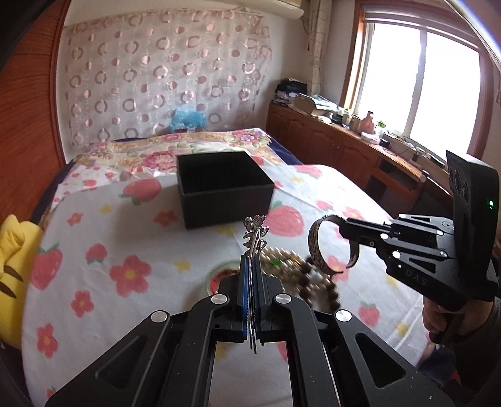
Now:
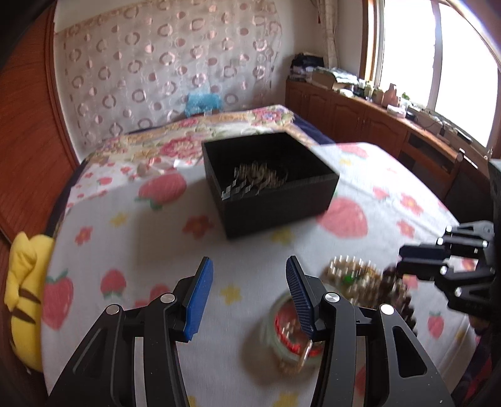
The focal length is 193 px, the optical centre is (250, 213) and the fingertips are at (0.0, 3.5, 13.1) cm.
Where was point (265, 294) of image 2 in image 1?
[208, 267]
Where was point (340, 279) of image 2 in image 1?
[269, 262]
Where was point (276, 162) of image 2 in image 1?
[233, 174]
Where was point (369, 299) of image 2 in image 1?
[293, 280]
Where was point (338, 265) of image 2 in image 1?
[268, 252]
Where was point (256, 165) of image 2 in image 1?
[216, 176]
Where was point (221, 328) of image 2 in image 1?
[172, 287]
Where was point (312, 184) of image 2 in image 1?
[251, 189]
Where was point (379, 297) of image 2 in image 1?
[300, 279]
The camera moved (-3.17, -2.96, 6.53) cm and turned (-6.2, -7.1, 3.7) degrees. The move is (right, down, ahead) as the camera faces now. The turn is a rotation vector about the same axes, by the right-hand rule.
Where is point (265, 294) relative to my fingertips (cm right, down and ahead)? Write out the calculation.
Same point in image 1: (208, 267)
Lens distortion: small
Without the rotation = (208, 267) rotated by (6.2, 7.1, -3.7) degrees = (236, 246)
Parallax in y = 246 - 294 = -48 px
Pixels from centre = 246 - 213 = 33 px
Depth = (focal length · move down - pixels from centre · move ahead) / parallax = (193 · (-2.96) - 33 · 6.53) / (-48) = (-571.28 - 215.49) / (-48) = -786.77 / (-48) = 16.4 cm
Right of the camera ≈ 1.4 cm
Down from the camera ≈ 7.4 cm
From the fingertips = (right, down, depth) - fingertips = (1.4, 7.4, 16.4) - (0.0, 3.5, 13.1) = (1.4, 3.9, 3.3) cm
Between the fingers? no
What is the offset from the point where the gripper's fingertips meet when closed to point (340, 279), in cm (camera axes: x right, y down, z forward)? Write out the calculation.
Same point in image 1: (269, 262)
Lens distortion: too large to triangulate
Estimated depth ≈ 15.5 cm
Right of the camera ≈ 8.2 cm
Down from the camera ≈ 6.1 cm
From the fingertips = (right, down, depth) - fingertips = (8.2, 6.1, 15.5) - (0.0, 3.5, 13.1) = (8.2, 2.6, 2.4) cm
Between the fingers? no
